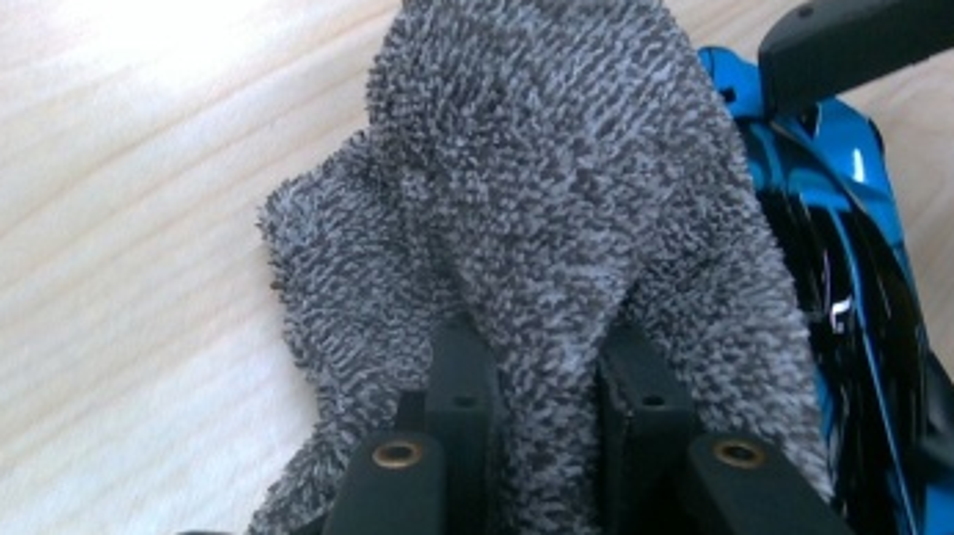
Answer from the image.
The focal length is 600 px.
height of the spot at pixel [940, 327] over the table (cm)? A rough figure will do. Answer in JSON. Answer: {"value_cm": 0}
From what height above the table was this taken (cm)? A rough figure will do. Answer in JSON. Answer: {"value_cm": 12}
